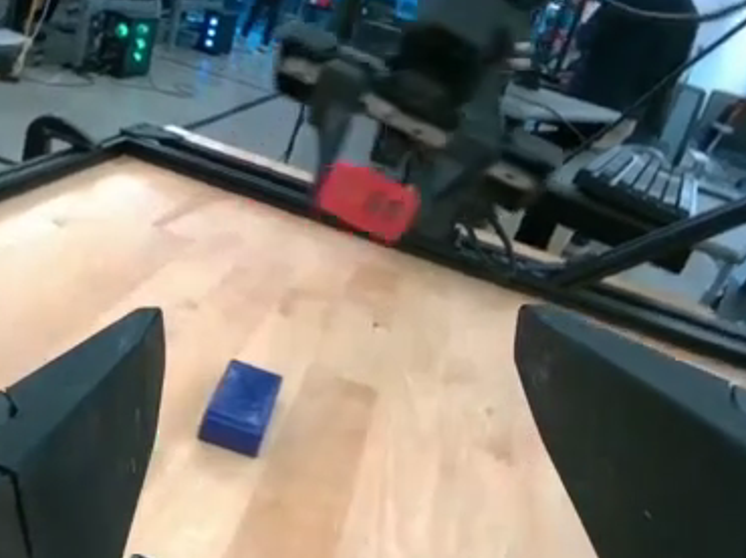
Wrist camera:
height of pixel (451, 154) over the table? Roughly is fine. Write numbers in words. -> one hundred seventy-two millimetres
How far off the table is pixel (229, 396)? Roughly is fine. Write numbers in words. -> nineteen millimetres
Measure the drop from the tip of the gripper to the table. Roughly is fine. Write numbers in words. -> one hundred ninety-seven millimetres
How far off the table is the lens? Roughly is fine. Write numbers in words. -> two hundred fifty millimetres
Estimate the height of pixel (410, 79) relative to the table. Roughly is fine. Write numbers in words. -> two hundred five millimetres
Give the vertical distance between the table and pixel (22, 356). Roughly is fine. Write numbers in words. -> zero millimetres
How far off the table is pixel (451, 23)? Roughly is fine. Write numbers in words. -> two hundred forty-two millimetres
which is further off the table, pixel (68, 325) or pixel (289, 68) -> pixel (289, 68)
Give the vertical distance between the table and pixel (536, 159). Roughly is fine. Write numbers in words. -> one hundred eighty-three millimetres
